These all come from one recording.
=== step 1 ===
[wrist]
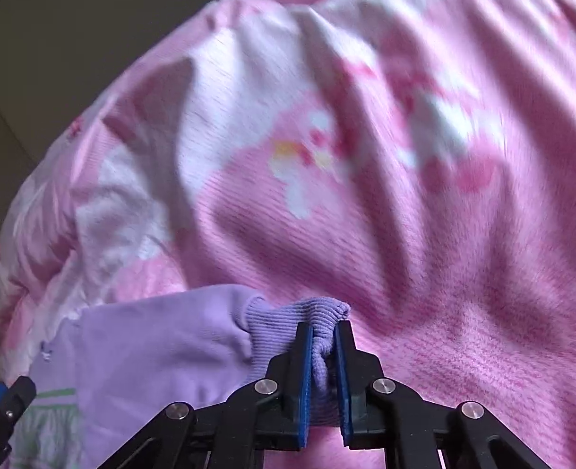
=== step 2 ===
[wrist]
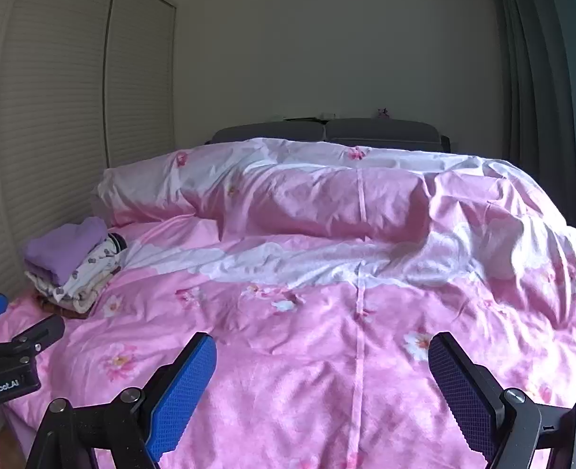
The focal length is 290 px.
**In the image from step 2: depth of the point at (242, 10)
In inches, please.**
80.9

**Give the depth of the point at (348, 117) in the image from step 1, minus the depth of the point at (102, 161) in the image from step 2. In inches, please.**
-58.7

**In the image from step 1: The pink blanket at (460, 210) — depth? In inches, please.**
4.0

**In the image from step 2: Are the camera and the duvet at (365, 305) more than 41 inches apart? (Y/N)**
N.

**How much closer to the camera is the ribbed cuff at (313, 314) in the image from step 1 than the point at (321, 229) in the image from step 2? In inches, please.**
21.8

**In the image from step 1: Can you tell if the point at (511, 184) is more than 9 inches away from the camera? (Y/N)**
N.

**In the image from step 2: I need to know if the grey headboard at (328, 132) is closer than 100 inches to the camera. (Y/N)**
Y.

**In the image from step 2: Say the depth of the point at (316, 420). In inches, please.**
11.4

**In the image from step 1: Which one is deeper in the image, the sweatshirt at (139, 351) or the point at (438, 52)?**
sweatshirt at (139, 351)

